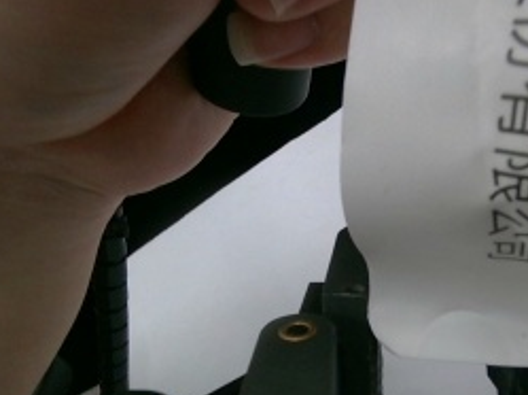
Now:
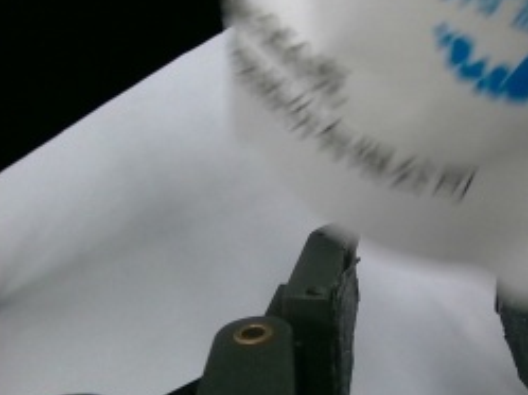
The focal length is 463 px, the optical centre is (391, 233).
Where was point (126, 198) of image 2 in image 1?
[251, 296]
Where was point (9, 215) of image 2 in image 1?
[142, 302]
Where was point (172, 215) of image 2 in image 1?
hidden
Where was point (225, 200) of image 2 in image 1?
hidden
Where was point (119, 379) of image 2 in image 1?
out of view
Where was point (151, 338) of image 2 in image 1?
out of view
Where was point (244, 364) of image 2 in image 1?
on the gripper
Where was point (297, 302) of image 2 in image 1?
on the gripper
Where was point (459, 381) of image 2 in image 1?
out of view
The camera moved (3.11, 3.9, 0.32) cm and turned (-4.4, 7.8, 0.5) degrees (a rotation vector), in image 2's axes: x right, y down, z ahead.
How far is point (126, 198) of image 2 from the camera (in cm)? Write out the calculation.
Same point in image 1: (251, 296)
Lens distortion: small
Corrected for the turn = (251, 296) rotated by (4.4, -7.8, -0.5) degrees = (181, 264)
Disparity in y = 264 − 198 = 66 px
Pixels from centre = 264 − 233 = 31 px
Depth = (focal length × move down − pixels from centre × move ahead) ÷ disparity = (463 × 3.9 − 31 × 0.32) ÷ 66 = (1805.7 − 9.92) ÷ 66 = 1795.78 ÷ 66 = 27.2 cm
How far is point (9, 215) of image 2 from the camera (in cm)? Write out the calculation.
Same point in image 1: (142, 302)
Lens distortion: small
Corrected for the turn = (142, 302) rotated by (4.4, -7.8, -0.5) degrees = (57, 273)
Disparity in y = 273 − 215 = 58 px
Pixels from centre = 273 − 233 = 40 px
Depth = (focal length × move down − pixels from centre × move ahead) ÷ disparity = (463 × 3.9 − 40 × 0.32) ÷ 58 = (1805.7 − 12.8) ÷ 58 = 1792.9 ÷ 58 = 30.9 cm
